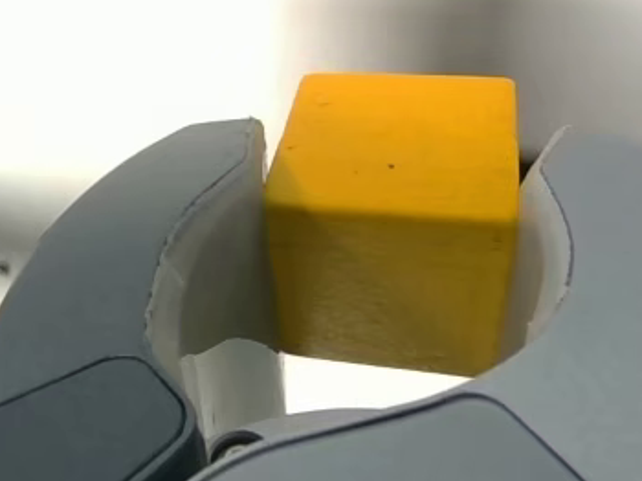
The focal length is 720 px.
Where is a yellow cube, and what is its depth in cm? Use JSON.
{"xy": [393, 173], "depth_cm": 10.9}
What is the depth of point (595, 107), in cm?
24.8
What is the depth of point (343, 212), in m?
0.105
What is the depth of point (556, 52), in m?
0.238
